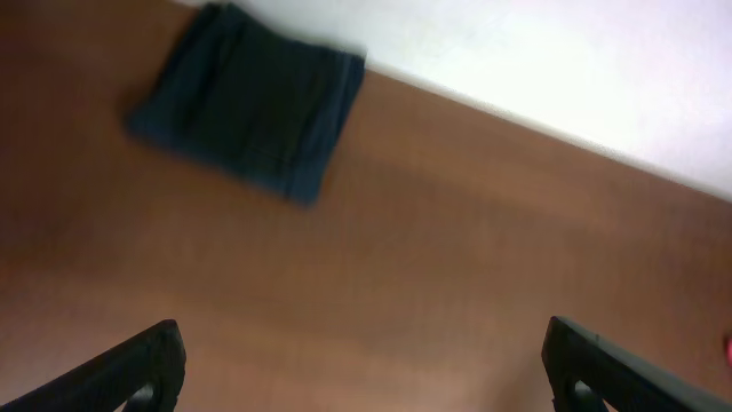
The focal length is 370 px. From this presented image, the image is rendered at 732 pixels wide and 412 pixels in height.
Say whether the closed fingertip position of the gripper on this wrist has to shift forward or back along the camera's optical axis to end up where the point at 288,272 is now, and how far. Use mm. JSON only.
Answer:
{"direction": "forward", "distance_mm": 399}

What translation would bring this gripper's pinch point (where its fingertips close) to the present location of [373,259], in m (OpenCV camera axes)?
(0.009, 0.040, 0.428)

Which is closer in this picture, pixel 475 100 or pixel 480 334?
pixel 480 334

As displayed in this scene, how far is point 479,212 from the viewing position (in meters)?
0.576

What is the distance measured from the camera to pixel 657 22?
16.67 inches

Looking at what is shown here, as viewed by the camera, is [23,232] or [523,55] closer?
[23,232]

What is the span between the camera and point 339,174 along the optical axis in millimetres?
540

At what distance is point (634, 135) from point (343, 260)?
1.738 feet

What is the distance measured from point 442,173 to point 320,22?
0.966 ft

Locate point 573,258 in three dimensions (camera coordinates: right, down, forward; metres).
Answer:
(0.332, 0.083, 0.596)

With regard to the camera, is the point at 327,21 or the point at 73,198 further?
the point at 327,21

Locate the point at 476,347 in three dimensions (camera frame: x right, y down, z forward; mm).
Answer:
(155, 200, 527)

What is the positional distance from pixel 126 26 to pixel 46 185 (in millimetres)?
245

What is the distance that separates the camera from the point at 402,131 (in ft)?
1.900

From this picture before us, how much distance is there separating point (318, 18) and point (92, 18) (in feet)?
1.032

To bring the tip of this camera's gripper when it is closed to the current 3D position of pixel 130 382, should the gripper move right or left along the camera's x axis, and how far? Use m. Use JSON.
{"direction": "left", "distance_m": 0.047}

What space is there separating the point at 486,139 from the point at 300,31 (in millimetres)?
345

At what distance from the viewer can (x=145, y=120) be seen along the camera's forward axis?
472 millimetres

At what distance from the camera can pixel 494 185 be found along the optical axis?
1.945 ft

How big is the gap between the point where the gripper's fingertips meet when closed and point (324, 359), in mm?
421

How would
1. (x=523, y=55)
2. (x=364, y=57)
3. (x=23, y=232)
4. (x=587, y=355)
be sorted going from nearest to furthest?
(x=587, y=355), (x=23, y=232), (x=523, y=55), (x=364, y=57)

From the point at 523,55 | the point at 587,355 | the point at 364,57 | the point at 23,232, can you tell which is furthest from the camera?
the point at 364,57

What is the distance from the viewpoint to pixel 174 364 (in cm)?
9.0

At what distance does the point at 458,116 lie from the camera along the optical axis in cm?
60.8

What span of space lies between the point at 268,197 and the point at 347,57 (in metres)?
0.232

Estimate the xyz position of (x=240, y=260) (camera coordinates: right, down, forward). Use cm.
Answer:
(-16.6, 7.0, 48.4)

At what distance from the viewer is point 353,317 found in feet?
1.638
